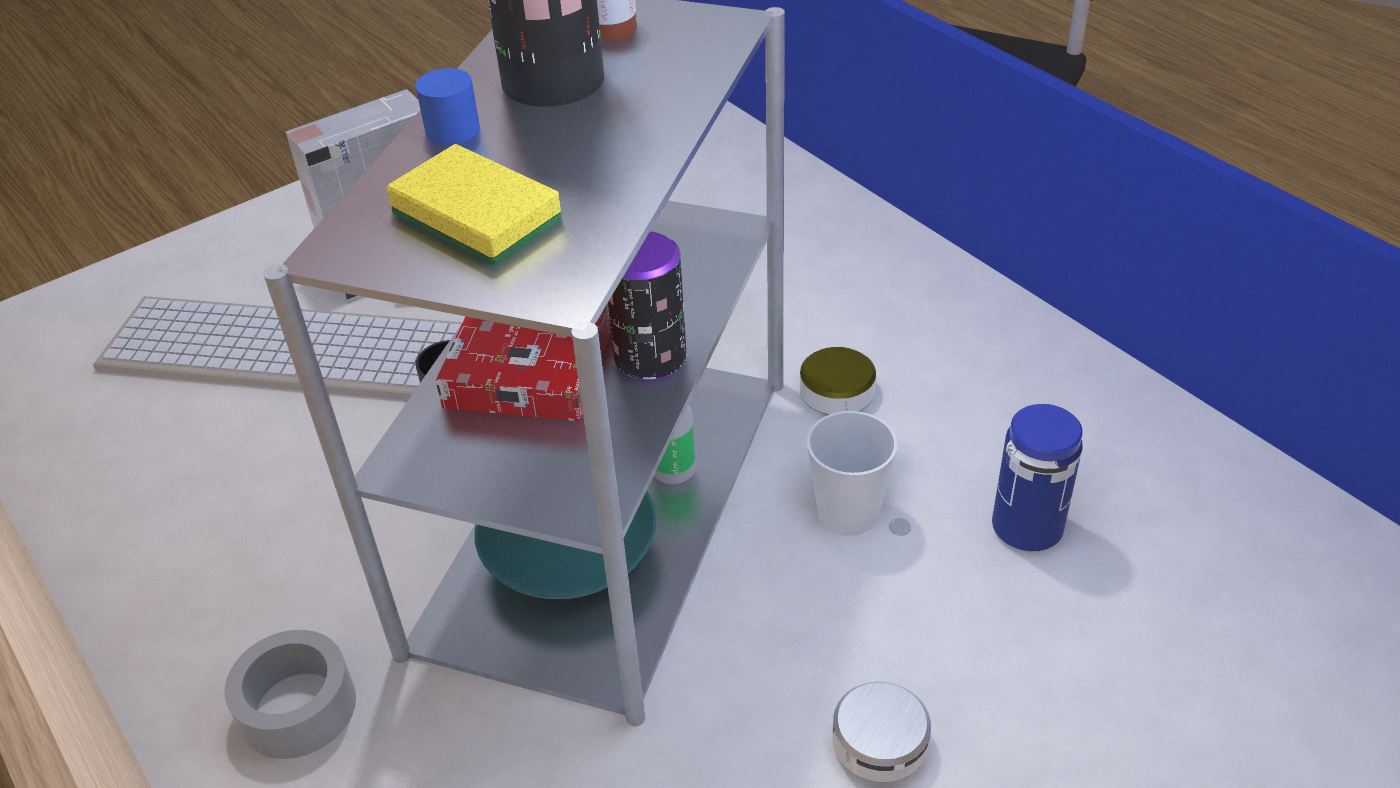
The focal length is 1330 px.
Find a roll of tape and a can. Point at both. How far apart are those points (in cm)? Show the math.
Roll of tape: pixel (302, 721), depth ≈ 116.3 cm
Can: pixel (881, 731), depth ≈ 114.7 cm
Gap in the image plane ≈ 50.5 cm
Depth gap = 116.3 - 114.7 = 1.6 cm
Distance = √(gap in the image plane² + depth gap²) = √(50.5² + 1.6²) = 50.5 cm
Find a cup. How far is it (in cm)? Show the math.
Pixel: (851, 453)
Edges: (852, 411), (852, 535)
Apparent size = 535 - 411 = 124 px
Actual size ≈ 12.5 cm
Depth = focal length × actual size / apparent size = 1330 × 12.5 / 124 = 134.1 cm
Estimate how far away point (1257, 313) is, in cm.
135.8
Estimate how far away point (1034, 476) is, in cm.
125.1
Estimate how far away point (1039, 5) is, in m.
3.663
